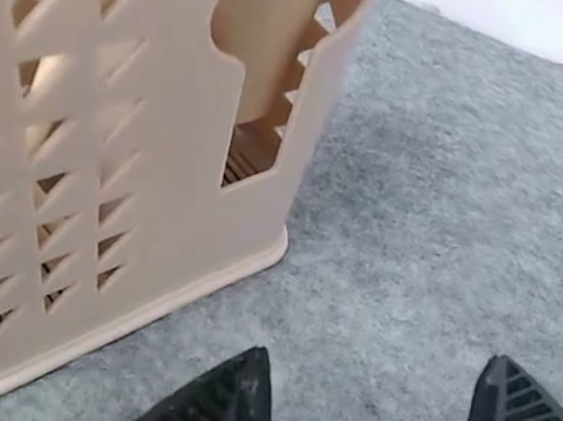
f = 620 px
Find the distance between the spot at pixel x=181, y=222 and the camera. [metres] Around 0.192 m
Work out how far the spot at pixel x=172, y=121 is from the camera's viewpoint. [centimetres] Around 15.7 cm
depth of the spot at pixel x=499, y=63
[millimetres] Around 346 mm
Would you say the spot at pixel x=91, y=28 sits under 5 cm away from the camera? No
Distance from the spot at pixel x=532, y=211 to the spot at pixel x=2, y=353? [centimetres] Around 21.9 cm
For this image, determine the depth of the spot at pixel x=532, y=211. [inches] Around 10.9 in
